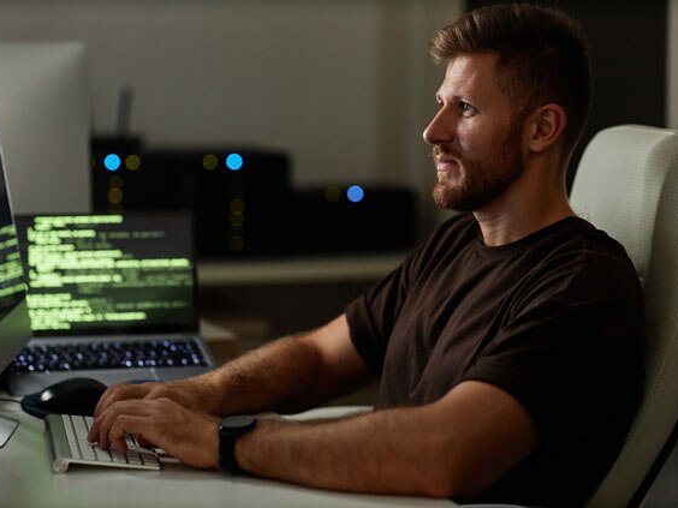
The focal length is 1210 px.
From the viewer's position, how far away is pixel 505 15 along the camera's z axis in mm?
1725

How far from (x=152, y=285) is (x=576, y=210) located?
2.50 feet

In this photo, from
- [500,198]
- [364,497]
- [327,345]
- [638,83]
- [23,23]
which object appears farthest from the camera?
[23,23]

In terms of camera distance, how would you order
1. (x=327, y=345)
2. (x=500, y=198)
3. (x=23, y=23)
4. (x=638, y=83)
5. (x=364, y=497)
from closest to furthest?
(x=364, y=497) < (x=500, y=198) < (x=327, y=345) < (x=638, y=83) < (x=23, y=23)

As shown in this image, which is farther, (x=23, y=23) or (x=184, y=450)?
(x=23, y=23)

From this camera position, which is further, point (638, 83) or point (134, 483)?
point (638, 83)

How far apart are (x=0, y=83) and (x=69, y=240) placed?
38cm

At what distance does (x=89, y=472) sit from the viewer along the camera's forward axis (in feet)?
4.63

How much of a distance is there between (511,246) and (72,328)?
827mm

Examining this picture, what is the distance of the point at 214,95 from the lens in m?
4.24

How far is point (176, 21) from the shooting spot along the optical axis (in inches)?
164

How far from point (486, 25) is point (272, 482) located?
0.73 m

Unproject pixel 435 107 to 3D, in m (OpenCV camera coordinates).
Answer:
(0.33, -0.50, 4.12)

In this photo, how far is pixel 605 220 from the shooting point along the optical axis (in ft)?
5.66

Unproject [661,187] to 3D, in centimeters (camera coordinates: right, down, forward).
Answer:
(43, -9, 160)

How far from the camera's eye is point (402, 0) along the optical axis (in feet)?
14.2

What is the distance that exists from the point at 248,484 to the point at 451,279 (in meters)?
0.56

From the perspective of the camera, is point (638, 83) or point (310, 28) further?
point (310, 28)

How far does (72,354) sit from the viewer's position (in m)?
2.00

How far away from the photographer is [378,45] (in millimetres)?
4356

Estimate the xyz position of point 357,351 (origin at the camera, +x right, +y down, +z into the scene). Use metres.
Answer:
(0.03, 0.16, 2.00)

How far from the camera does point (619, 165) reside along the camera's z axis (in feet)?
5.57

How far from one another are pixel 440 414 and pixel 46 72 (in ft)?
4.12
